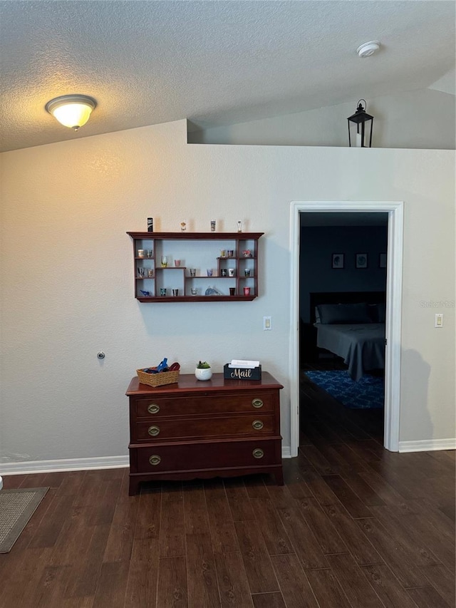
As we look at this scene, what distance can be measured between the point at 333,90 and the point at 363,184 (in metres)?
0.78

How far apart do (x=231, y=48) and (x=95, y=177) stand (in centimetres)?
148

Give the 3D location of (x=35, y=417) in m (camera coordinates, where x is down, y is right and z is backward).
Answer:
(0.90, -1.54, -3.35)

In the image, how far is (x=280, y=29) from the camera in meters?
2.26

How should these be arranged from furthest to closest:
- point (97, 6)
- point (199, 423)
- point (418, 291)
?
point (418, 291)
point (199, 423)
point (97, 6)

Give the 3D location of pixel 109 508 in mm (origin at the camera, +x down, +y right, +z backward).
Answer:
(1369, -794, -2809)

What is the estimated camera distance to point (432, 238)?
3631mm

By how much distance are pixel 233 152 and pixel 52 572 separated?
306cm

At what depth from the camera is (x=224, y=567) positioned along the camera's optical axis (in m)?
2.22

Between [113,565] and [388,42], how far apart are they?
347cm

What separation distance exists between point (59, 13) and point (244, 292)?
2126 millimetres

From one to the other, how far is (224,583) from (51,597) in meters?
0.83

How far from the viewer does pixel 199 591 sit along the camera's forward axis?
2057 mm

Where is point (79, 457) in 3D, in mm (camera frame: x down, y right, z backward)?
(1240, -1202, -3395)

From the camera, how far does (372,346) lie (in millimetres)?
5785

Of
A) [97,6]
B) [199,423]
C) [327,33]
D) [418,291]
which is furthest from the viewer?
[418,291]

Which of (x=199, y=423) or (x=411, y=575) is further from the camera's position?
(x=199, y=423)

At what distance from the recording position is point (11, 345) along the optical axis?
10.9 feet

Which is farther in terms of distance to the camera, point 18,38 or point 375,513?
point 375,513

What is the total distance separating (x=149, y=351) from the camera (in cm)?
342

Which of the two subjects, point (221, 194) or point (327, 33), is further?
point (221, 194)

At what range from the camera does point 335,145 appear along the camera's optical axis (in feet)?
12.3

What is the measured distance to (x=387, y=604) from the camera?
6.42 feet
